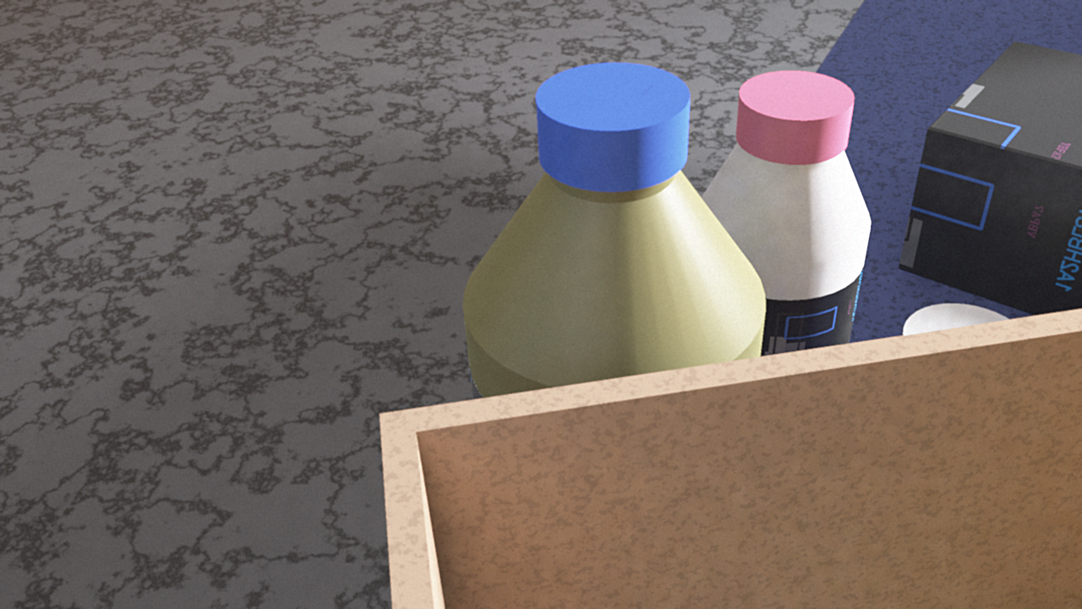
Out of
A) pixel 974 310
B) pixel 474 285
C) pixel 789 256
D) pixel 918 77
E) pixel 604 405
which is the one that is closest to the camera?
pixel 604 405

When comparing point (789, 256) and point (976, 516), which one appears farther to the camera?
point (789, 256)

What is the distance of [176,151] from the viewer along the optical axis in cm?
195.1

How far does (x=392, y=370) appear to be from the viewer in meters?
1.41

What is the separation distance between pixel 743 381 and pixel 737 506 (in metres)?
0.03

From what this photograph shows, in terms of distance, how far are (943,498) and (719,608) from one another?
0.06m

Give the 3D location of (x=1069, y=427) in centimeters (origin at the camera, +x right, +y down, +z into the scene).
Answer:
(11.1, 2.6, 21.1)

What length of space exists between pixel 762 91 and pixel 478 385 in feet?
0.38

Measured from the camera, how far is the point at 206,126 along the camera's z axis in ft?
6.67

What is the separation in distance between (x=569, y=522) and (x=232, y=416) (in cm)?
122.2

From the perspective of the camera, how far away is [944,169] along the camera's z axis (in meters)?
0.38

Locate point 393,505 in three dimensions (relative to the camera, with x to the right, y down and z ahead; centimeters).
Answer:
(-2.4, 3.3, 16.6)

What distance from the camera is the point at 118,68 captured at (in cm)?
228.5

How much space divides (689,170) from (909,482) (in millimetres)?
1632

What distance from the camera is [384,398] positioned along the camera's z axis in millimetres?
1361

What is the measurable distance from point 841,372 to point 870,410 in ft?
0.04

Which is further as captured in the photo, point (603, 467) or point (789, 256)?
point (789, 256)

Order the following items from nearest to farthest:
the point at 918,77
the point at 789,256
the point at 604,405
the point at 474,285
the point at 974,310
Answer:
the point at 604,405 < the point at 474,285 < the point at 789,256 < the point at 974,310 < the point at 918,77

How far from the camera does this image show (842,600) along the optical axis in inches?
9.23

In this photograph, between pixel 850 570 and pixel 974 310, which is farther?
pixel 974 310

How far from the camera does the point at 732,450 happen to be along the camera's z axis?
0.647 feet

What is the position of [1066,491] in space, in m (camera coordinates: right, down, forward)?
(0.117, 0.042, 0.224)

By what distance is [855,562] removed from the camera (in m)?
0.23
